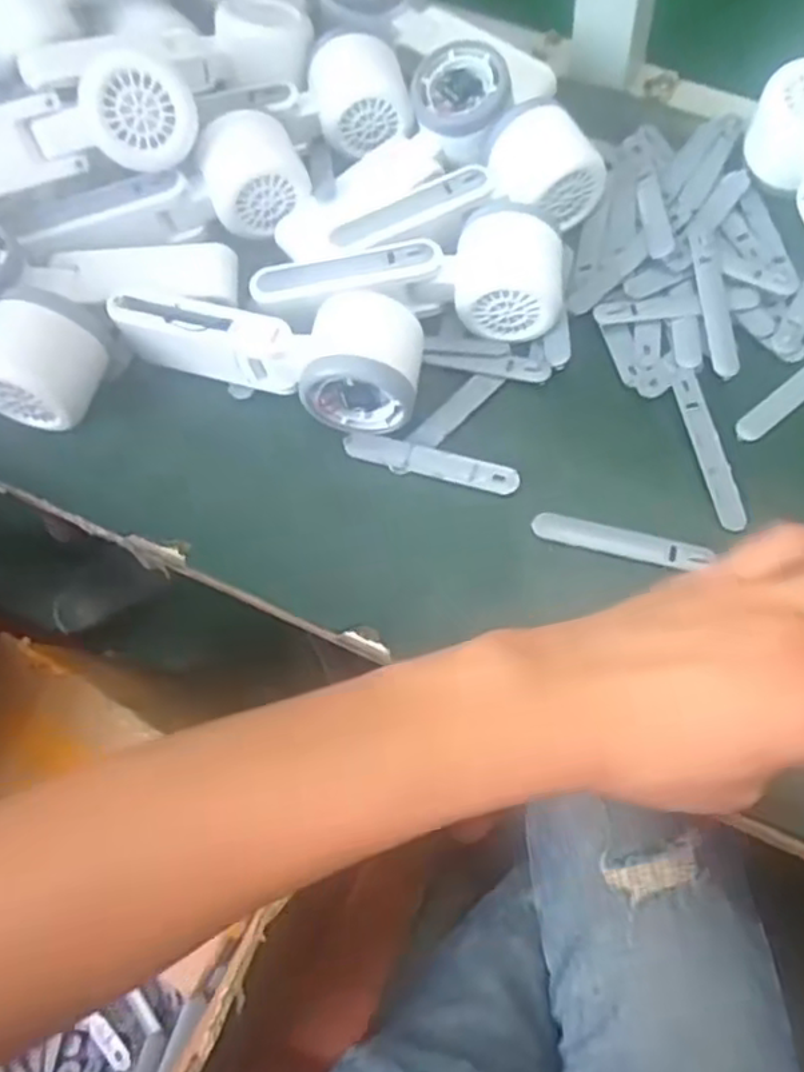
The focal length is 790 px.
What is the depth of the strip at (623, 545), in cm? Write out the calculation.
Edges: (531, 520), (711, 561)
Real span ≈ 9.6 cm
Span in pixels = √((711 - 531)² + (561 - 520)²) = 185 px
Distance from the camera = focal length × real span / span in pixels = 790 × 9.6 / 185 = 41.0 cm
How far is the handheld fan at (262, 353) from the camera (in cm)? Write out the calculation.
Edges: (122, 338), (424, 338)
Real span ≈ 15.9 cm
Span in pixels = 424 - 122 = 302 px
Distance from the camera = focal length × real span / span in pixels = 790 × 15.9 / 302 = 41.6 cm
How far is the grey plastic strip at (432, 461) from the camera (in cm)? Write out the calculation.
Edges: (343, 444), (520, 482)
Real span ≈ 9.7 cm
Span in pixels = √((520 - 343)² + (482 - 444)²) = 181 px
Distance from the camera = focal length × real span / span in pixels = 790 × 9.7 / 181 = 42.3 cm
